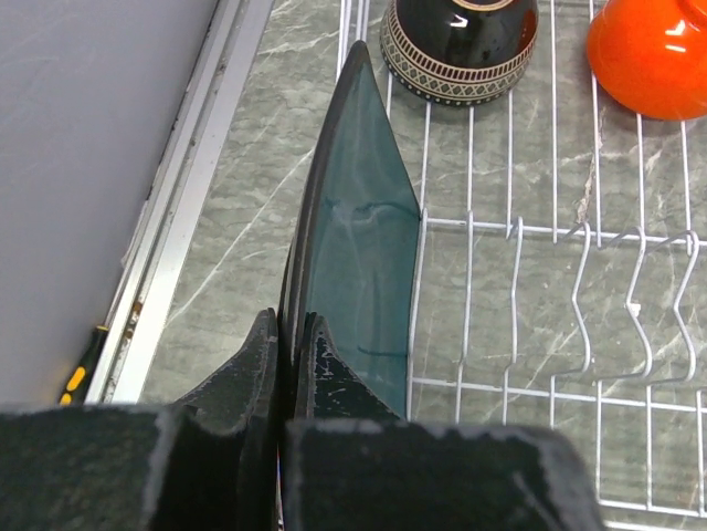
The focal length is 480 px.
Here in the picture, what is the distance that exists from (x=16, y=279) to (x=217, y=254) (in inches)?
5.09

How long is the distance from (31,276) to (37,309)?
0.086 ft

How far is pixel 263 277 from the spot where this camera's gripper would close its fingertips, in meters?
0.205

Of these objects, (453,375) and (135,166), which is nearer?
(453,375)

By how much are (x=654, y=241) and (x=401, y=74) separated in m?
0.221

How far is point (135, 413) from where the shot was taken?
0.111 ft

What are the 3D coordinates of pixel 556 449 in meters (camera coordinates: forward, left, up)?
(0.034, -0.014, -0.013)

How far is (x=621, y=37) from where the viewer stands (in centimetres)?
33.6

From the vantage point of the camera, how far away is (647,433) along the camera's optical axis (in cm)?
33.2

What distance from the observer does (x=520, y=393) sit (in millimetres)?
332

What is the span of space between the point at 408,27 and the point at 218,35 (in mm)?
186

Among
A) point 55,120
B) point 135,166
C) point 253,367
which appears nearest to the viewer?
point 253,367

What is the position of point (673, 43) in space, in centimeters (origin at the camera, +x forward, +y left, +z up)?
(31.8, -20.4, 14.2)

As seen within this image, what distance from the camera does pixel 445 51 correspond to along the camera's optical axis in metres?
0.316

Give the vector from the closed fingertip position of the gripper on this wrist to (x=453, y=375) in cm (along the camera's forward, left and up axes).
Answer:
(18.7, -8.6, -5.8)

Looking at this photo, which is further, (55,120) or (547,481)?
(55,120)

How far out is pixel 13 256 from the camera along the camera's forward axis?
26.3 cm

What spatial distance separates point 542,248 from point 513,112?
110 millimetres

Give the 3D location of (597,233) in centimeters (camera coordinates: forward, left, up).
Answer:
(36.0, -17.7, 2.3)

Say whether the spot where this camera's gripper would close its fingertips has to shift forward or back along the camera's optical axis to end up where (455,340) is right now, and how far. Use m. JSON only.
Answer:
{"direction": "forward", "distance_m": 0.193}

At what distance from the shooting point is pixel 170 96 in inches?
15.52

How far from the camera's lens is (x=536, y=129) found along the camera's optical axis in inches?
14.91

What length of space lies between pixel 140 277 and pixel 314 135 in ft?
0.574

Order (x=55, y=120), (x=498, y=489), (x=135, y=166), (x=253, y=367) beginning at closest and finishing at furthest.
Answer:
(x=498, y=489), (x=253, y=367), (x=55, y=120), (x=135, y=166)

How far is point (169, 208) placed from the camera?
1.245ft

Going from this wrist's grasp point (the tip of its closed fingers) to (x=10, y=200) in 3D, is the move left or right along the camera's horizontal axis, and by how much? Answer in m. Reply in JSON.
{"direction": "left", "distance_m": 0.174}

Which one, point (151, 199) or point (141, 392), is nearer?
point (141, 392)
